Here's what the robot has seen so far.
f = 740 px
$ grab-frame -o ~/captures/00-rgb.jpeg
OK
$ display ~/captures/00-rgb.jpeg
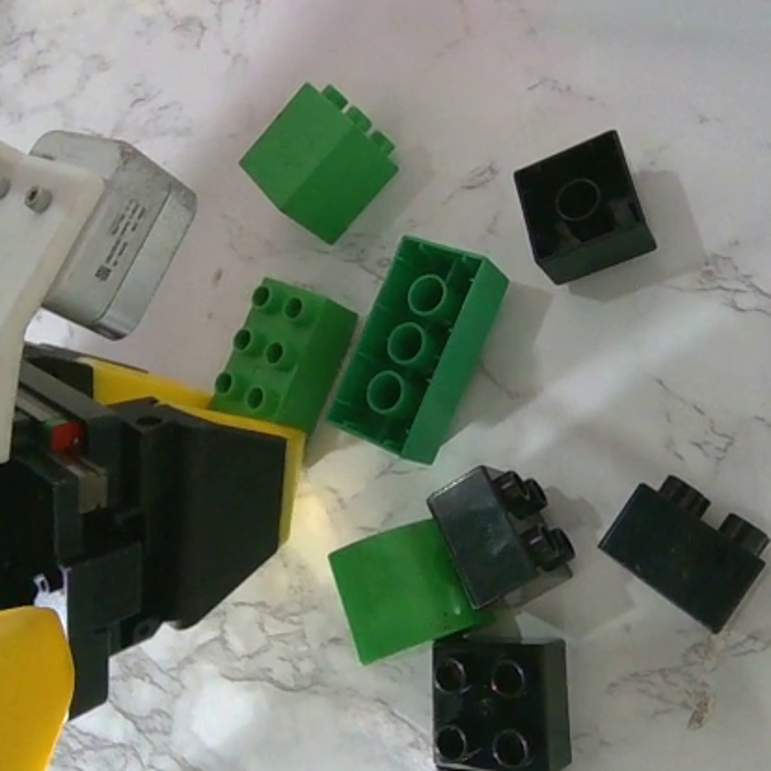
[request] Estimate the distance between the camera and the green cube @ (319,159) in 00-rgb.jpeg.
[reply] 244 millimeters
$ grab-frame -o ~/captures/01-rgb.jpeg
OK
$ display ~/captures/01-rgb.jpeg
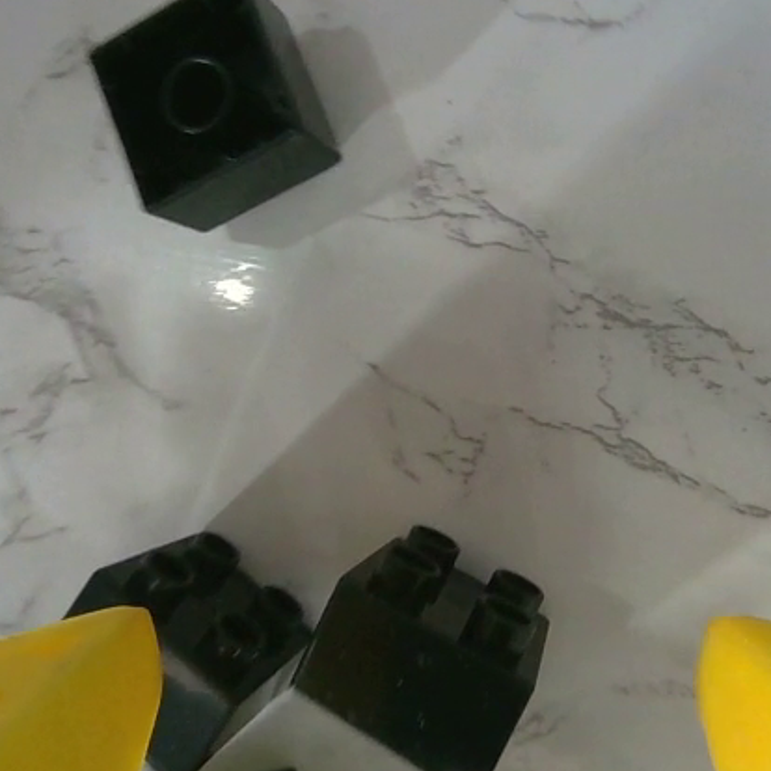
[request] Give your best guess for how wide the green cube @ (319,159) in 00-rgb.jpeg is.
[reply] 43 millimeters
